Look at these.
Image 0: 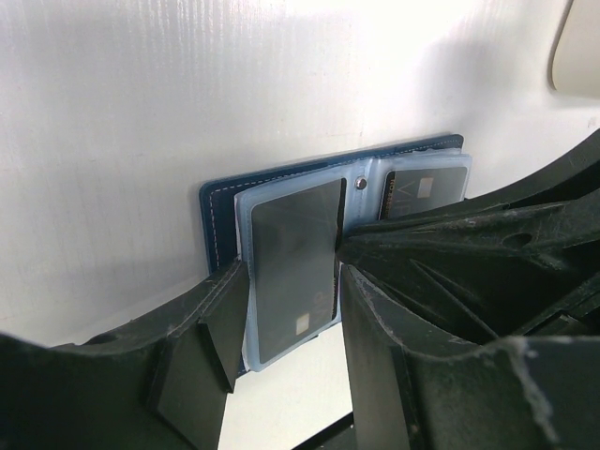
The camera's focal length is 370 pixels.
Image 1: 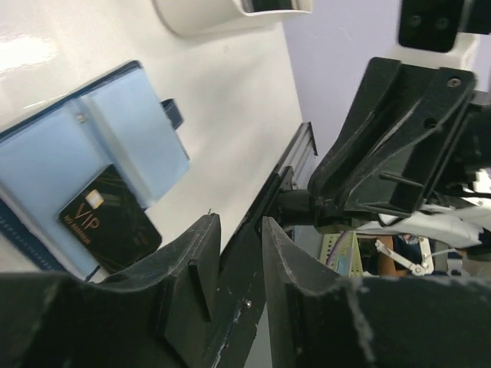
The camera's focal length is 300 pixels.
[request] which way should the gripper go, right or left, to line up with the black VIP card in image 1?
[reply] left
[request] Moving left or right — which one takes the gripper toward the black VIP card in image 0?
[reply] right
